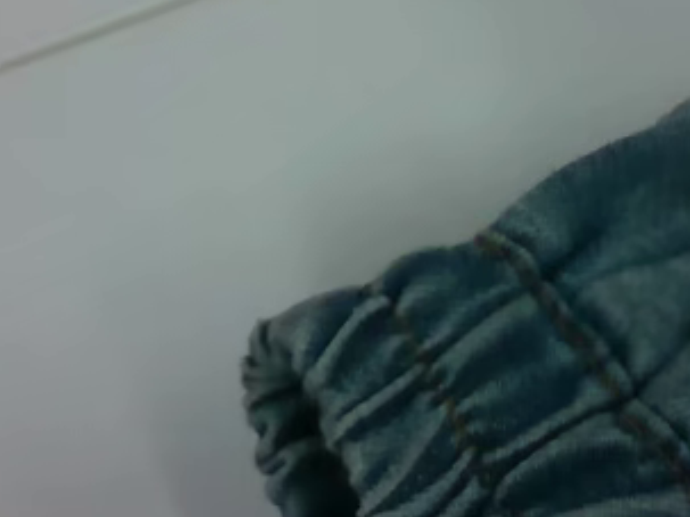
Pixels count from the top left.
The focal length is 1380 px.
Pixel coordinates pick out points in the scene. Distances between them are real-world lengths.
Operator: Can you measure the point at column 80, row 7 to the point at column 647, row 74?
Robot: 5.2 inches
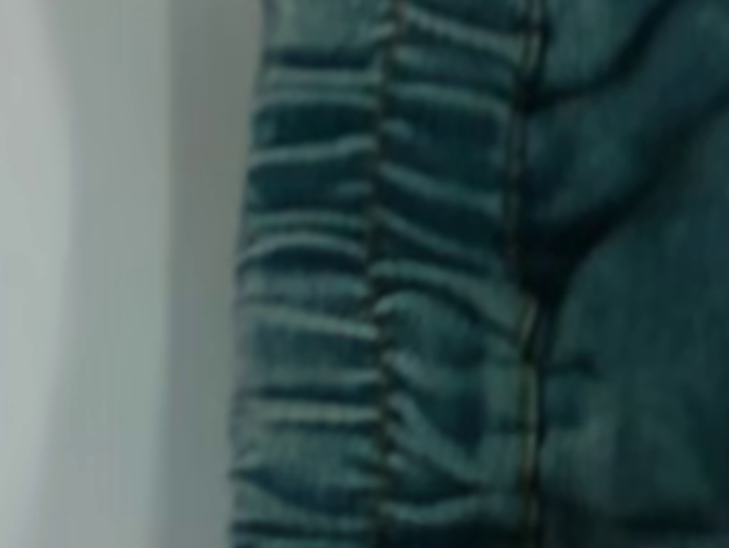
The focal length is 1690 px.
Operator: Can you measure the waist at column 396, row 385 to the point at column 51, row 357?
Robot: 1.8 inches
